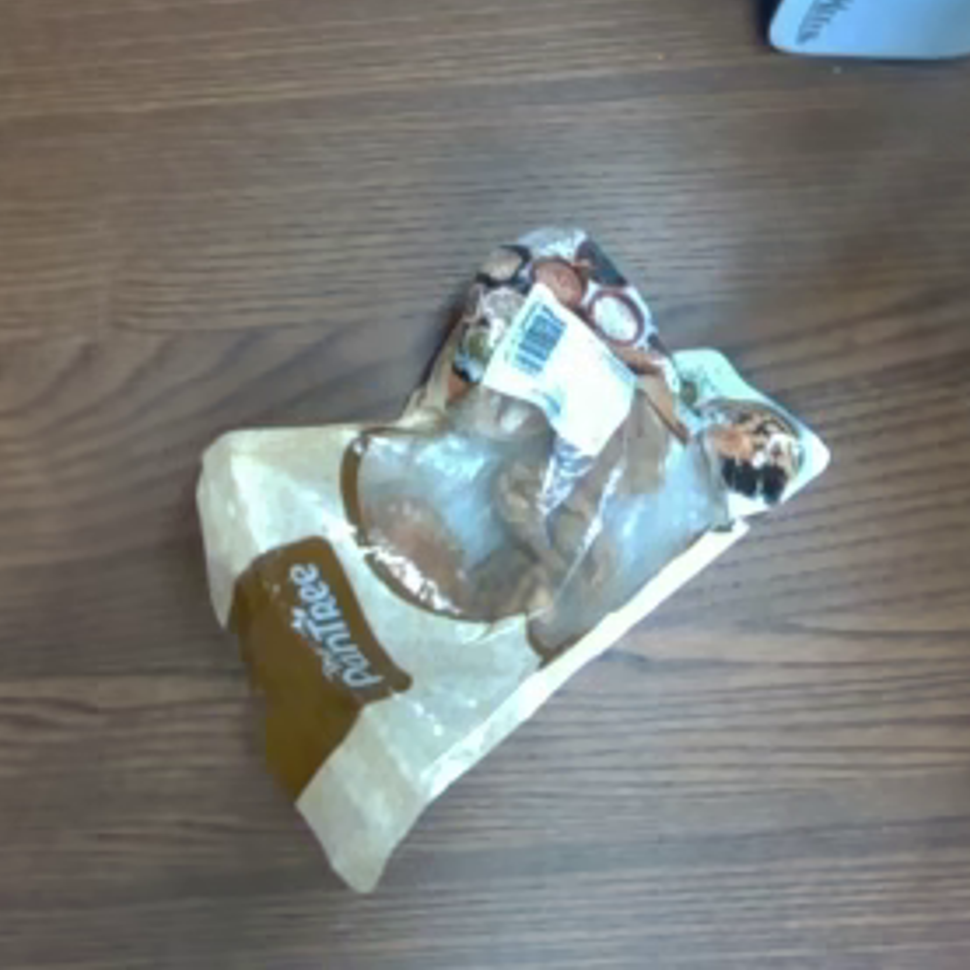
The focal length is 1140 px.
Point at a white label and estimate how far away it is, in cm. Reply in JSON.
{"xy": [555, 369], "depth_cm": 37.7}
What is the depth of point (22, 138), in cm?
44.1
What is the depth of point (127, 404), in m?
0.43
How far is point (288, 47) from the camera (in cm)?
44.6
